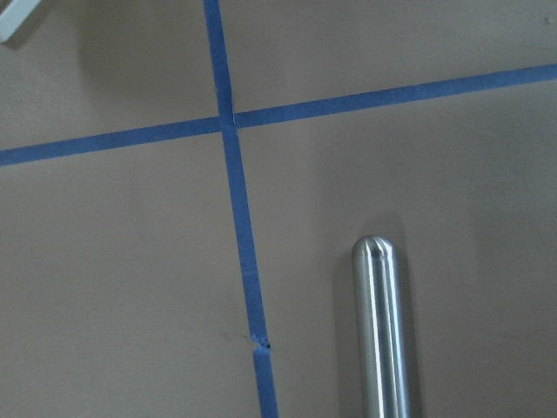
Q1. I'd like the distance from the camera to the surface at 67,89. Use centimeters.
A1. ~25.0 cm

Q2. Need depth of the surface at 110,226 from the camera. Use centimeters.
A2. ~24.4 cm

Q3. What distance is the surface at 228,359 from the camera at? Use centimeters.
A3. ~23.8 cm

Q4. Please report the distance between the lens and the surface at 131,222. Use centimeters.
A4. ~24.4 cm

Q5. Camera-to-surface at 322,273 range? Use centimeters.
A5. ~24.1 cm

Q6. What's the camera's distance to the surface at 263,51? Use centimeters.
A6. ~25.1 cm

